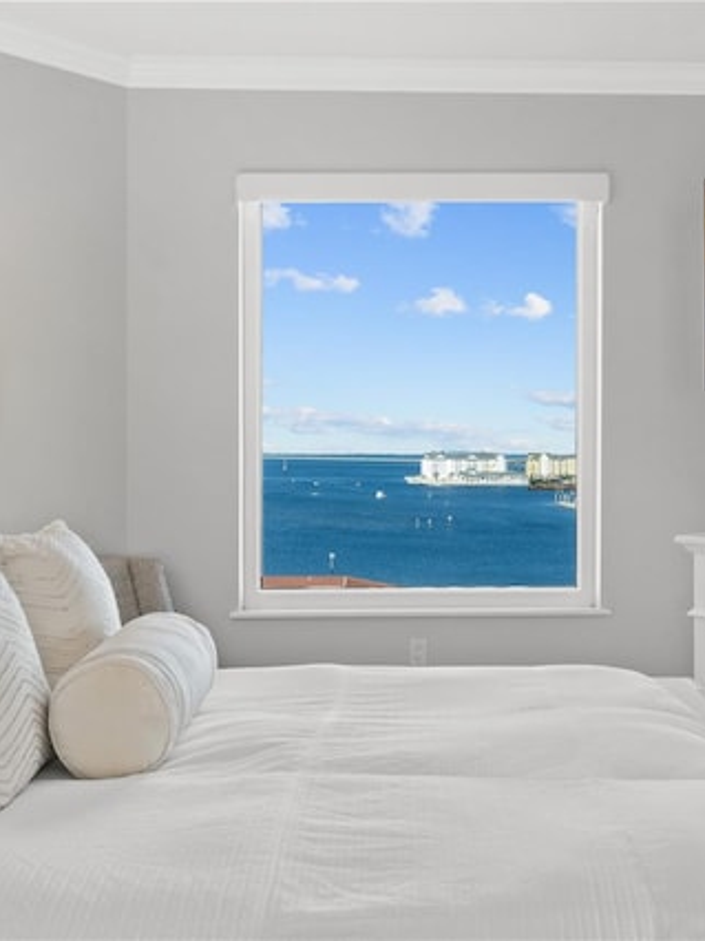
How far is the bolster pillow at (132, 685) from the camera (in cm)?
165.3
